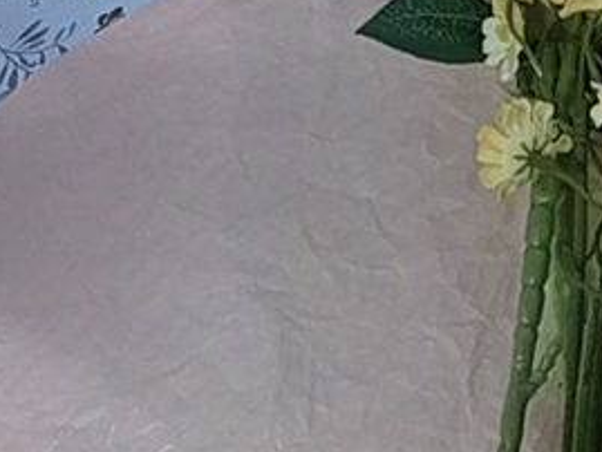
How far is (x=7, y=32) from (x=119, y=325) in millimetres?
178

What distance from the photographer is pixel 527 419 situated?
0.552ft

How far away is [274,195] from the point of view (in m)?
0.226

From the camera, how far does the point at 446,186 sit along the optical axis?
20.6 cm

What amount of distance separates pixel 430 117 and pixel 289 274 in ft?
0.199

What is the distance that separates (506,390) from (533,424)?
1.1cm

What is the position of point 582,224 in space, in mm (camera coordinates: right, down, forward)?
(60, 0, 155)

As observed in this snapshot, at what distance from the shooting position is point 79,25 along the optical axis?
313 millimetres

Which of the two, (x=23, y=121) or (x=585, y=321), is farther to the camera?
(x=23, y=121)

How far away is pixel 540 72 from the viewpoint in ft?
0.520

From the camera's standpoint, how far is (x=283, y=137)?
0.234 m

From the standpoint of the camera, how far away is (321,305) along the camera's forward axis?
0.675 ft

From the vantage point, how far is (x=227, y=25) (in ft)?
0.845

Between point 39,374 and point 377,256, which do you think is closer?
point 377,256

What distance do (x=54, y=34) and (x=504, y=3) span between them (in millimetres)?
218

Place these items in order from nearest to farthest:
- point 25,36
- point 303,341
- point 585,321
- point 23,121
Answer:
1. point 585,321
2. point 303,341
3. point 23,121
4. point 25,36

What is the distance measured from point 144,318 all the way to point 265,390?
48 millimetres

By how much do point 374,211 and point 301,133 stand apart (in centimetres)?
3.8

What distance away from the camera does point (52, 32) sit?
31.9 centimetres

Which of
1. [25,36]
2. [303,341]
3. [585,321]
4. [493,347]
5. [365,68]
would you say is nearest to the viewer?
[585,321]

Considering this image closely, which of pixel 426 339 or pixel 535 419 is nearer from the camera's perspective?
pixel 535 419

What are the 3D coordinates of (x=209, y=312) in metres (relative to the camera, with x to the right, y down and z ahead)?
(-0.027, 0.025, 0.219)

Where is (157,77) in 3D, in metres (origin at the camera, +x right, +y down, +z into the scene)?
(-0.051, -0.051, 0.260)
